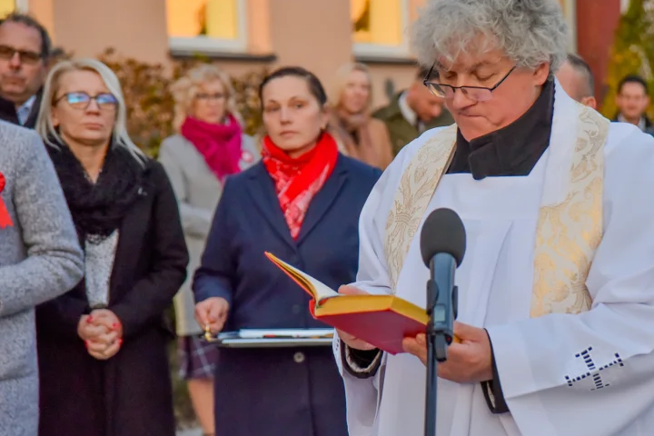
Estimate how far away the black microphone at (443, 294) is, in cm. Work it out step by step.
Edge pixels: (449, 208), (435, 358)
Physical size across the line of sight ≈ 27.3 cm
Apparent size = √((449 − 435)² + (358 − 208)²) = 151 px
Focal length ≈ 1370 px
Depth = focal length × physical size / apparent size = 1370 × 27.3 / 151 = 247.7 cm
